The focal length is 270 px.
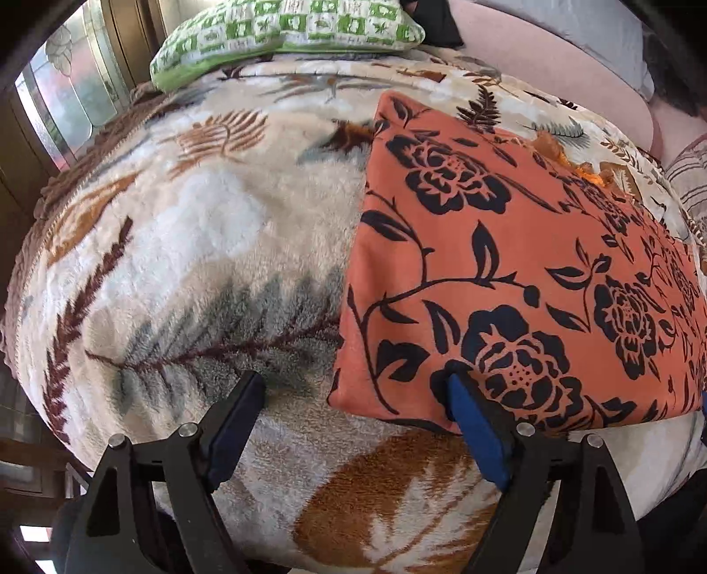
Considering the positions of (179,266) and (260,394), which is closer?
(260,394)

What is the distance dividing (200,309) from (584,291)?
0.696 feet

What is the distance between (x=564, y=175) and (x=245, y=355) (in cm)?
28.9

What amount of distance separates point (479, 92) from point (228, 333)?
1.502 ft

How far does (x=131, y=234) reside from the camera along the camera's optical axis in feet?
0.511

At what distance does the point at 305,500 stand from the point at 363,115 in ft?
1.026

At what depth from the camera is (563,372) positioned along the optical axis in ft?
0.319

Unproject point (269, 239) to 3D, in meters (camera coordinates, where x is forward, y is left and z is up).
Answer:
(0.145, 0.047, 0.037)

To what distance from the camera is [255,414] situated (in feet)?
0.327

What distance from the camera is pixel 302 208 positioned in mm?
158

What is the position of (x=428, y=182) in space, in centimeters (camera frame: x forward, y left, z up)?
(14.0, -4.3, 7.0)

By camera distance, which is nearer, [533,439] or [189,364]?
[533,439]

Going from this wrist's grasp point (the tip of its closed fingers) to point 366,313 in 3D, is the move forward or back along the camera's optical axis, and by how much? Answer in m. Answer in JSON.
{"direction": "back", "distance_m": 0.021}

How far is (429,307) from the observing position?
0.374 feet

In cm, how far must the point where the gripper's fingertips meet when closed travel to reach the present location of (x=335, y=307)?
3.4

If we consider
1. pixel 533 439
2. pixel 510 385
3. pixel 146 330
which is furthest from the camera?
pixel 146 330

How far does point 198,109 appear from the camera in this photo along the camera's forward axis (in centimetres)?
27.0

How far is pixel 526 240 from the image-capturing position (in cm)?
12.6

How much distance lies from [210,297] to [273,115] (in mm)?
210

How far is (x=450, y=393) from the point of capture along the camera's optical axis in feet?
0.334

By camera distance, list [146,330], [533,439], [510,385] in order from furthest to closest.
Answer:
[146,330]
[510,385]
[533,439]

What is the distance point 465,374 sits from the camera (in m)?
0.102

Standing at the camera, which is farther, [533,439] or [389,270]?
[389,270]

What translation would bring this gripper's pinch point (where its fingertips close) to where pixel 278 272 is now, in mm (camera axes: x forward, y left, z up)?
(7, 38, 51)

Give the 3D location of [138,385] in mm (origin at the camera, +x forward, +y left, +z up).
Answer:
(111, 119, -45)

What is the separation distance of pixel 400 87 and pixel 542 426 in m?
0.398

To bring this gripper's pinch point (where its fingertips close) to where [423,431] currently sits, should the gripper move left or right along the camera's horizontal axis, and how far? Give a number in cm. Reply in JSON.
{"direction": "right", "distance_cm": 3.2}
